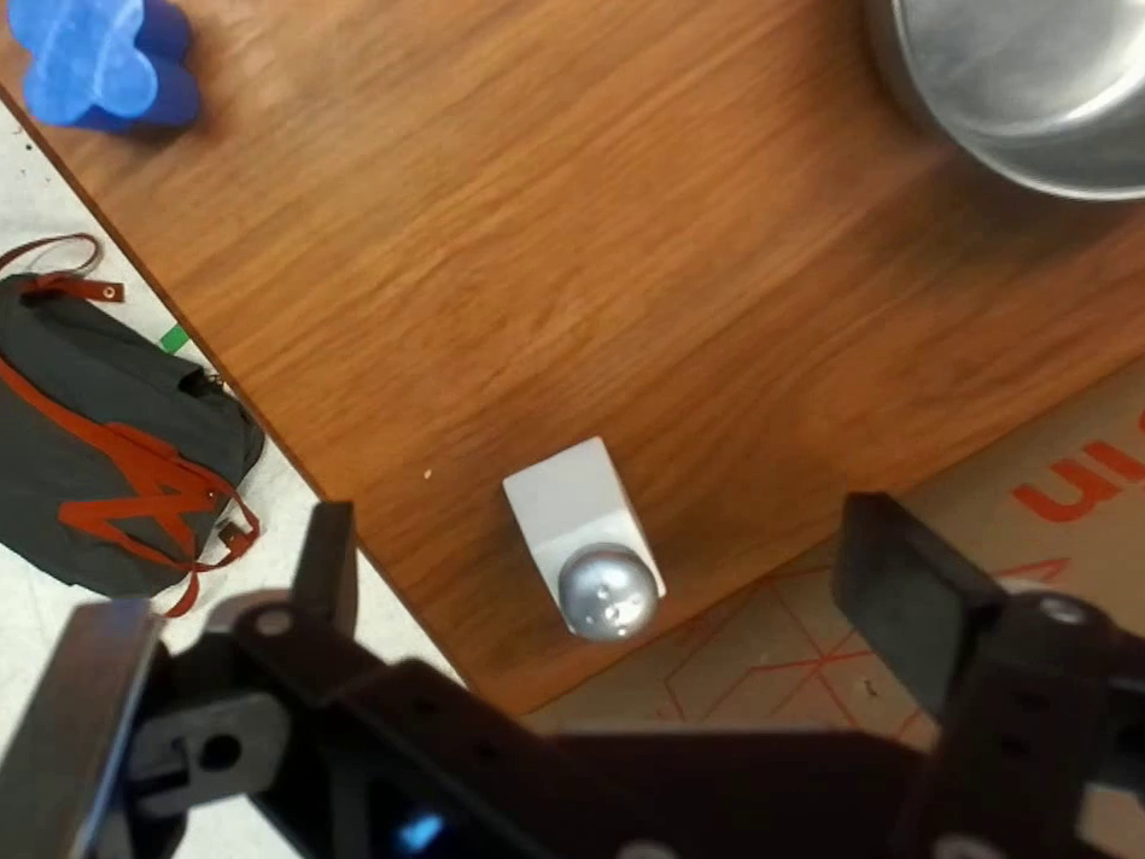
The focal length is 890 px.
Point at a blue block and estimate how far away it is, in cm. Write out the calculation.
Location: (110, 59)
Edges: (27, 67), (190, 67)
Size in pixels = 190 - 27 = 163 px
Real size ≈ 4.3 cm
Distance = focal length · real size / size in pixels = 890 · 4.3 / 163 = 23.5 cm
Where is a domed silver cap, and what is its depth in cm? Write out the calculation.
Location: (608, 592)
Edges: (558, 592), (658, 592)
Size in pixels = 658 - 558 = 100 px
Real size ≈ 2.7 cm
Distance = focal length · real size / size in pixels = 890 · 2.7 / 100 = 24.0 cm
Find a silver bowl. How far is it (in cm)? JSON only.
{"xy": [1021, 109], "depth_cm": 26.0}
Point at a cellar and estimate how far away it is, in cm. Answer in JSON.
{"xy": [580, 506], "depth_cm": 26.9}
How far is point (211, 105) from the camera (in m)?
0.267
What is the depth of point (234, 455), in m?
0.989
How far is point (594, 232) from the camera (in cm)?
27.5
